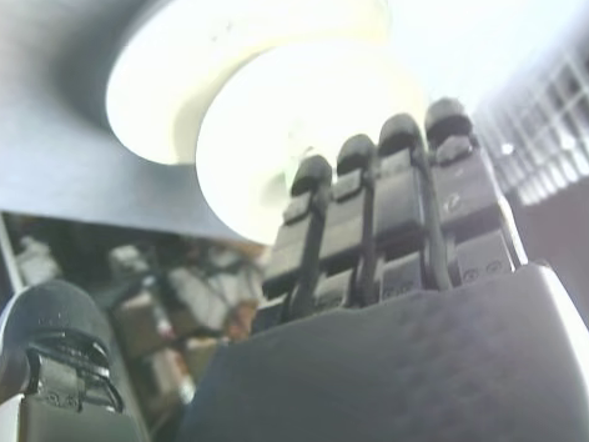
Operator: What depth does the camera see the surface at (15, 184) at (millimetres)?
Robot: 308 millimetres
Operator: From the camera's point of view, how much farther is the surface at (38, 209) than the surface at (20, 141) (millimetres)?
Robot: 86 millimetres
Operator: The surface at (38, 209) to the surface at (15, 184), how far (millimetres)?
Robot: 50 millimetres
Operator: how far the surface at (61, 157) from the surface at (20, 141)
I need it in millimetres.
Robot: 36 millimetres
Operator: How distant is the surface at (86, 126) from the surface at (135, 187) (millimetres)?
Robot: 113 millimetres
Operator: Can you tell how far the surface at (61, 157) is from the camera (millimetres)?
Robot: 303 millimetres
